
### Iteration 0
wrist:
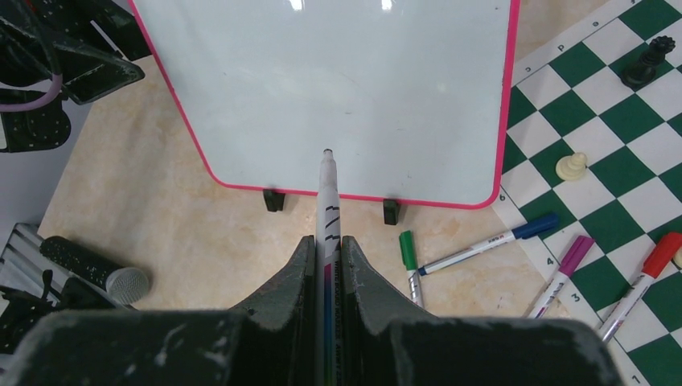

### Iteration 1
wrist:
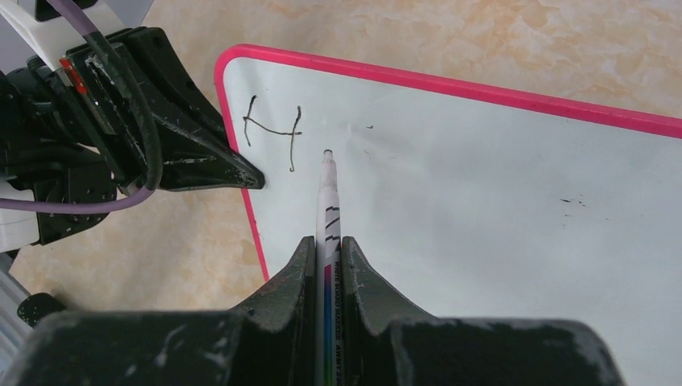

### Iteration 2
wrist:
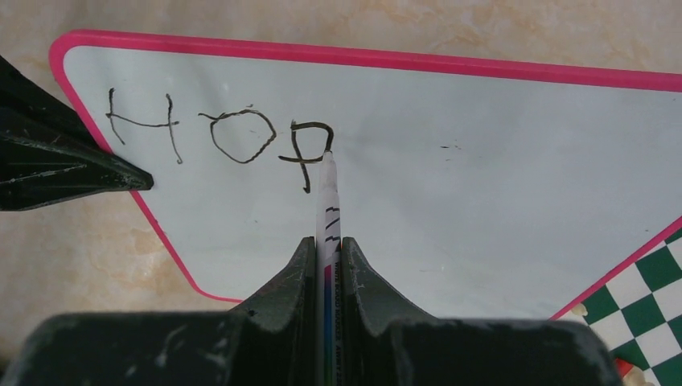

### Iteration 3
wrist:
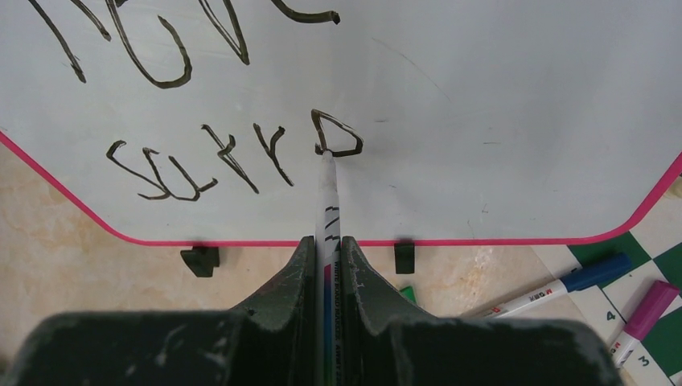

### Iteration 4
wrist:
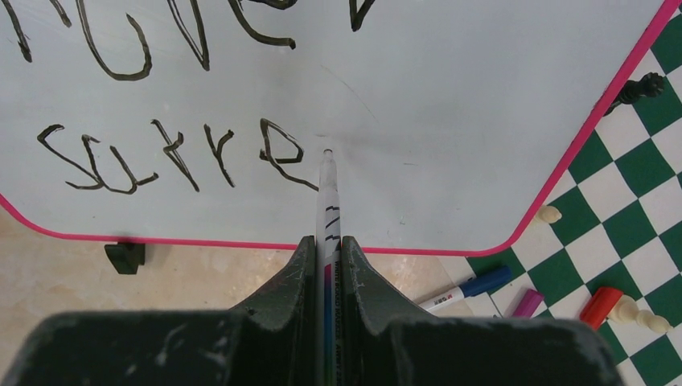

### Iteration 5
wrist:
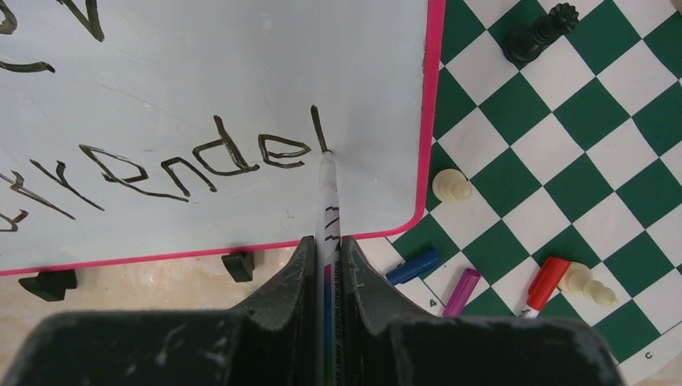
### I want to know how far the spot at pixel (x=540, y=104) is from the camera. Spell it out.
Twenty-four centimetres.

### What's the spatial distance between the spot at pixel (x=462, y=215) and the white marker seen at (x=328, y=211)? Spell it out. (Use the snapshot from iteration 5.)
Fifteen centimetres.

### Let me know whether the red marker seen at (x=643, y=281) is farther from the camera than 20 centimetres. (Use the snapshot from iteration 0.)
Yes.

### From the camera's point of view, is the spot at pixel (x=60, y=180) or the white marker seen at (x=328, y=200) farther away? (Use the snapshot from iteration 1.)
The spot at pixel (x=60, y=180).

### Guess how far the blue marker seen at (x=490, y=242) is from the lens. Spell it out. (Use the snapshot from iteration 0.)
Thirty-four centimetres.

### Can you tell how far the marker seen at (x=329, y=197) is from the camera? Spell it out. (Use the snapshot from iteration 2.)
Fifteen centimetres.

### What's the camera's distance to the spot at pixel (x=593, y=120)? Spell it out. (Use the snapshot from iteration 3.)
Fifteen centimetres.

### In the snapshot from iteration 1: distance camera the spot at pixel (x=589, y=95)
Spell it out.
Thirty-three centimetres.

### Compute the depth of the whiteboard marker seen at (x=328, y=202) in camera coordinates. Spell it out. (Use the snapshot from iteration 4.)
Fifteen centimetres.

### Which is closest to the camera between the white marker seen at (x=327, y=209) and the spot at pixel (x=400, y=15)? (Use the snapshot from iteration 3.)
The spot at pixel (x=400, y=15).

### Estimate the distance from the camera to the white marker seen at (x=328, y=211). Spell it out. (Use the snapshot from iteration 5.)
Fourteen centimetres.

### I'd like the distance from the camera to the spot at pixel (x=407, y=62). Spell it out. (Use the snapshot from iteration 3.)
Fourteen centimetres.

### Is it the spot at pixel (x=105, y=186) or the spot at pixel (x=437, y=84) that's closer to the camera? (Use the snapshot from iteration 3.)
The spot at pixel (x=437, y=84).

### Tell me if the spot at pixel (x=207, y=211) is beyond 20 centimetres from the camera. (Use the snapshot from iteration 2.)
Yes.

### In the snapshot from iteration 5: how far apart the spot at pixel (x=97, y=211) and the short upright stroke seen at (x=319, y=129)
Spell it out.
Fifteen centimetres.

